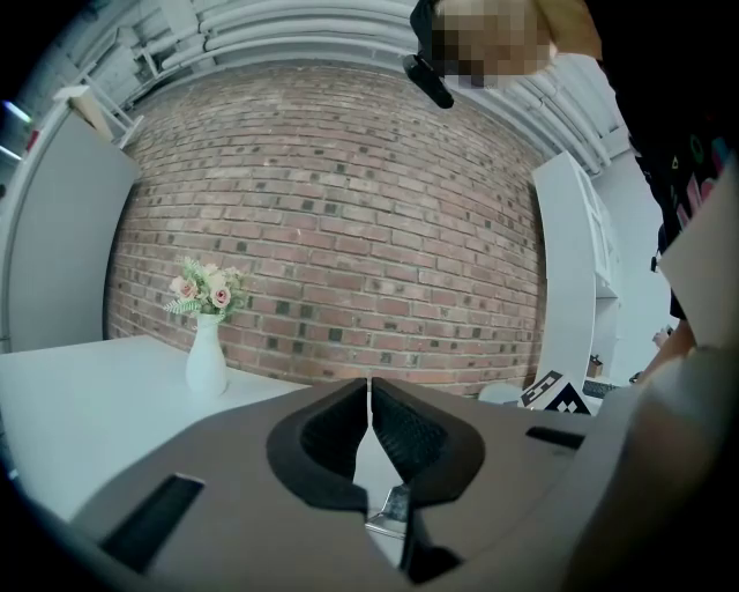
1. Looking at this photo, what's the depth of the surface at 472,343?
25.5 inches
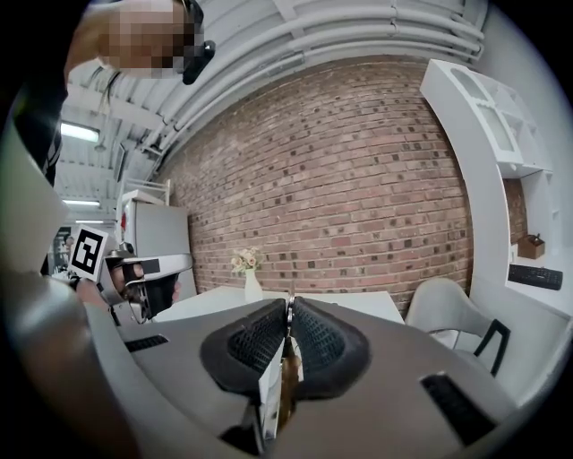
2. Looking at this photo, what's the depth of the surface at 285,187?
34.4 inches
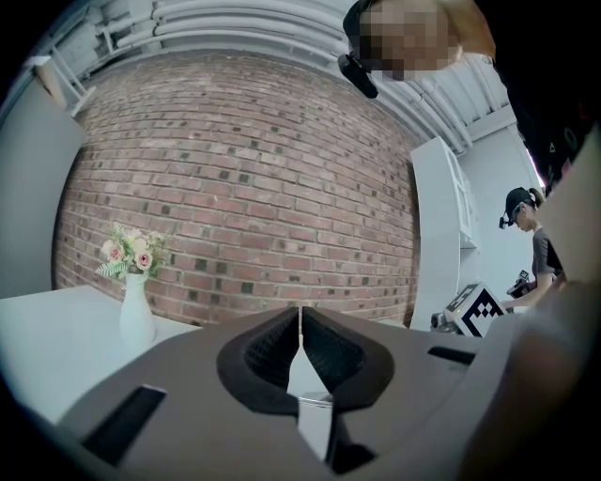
3. Looking at this photo, what's the depth of the surface at 374,144?
32.6 inches
